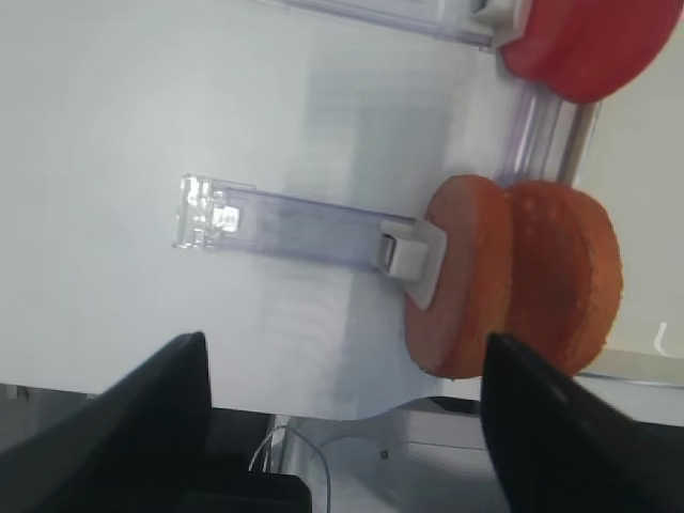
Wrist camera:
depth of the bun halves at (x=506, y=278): 20.0 cm
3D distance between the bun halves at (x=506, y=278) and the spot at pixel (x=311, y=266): 12.2 cm
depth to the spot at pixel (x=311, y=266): 29.2 cm
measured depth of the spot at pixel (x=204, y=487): 31.1 cm
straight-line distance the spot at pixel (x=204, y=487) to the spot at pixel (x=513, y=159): 26.0 cm
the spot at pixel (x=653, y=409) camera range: 33.7 cm
